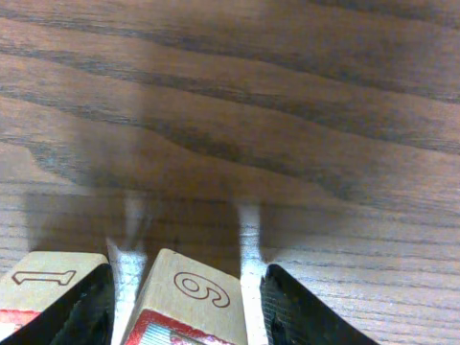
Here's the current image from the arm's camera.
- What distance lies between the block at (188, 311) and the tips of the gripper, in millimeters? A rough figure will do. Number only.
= 14
